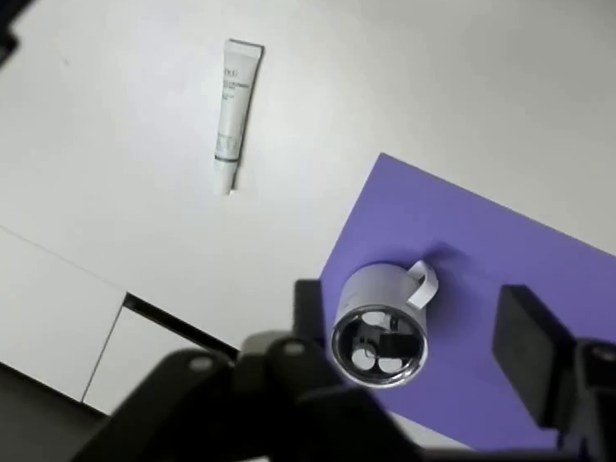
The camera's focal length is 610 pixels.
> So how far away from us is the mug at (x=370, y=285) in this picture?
About 55.4 centimeters.
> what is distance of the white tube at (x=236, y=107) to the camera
About 56.2 centimeters.
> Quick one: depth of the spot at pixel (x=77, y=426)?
About 72.0 centimeters.
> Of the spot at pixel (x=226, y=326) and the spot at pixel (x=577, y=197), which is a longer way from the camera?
The spot at pixel (x=226, y=326).
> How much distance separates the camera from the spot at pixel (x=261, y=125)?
About 57.7 centimeters.
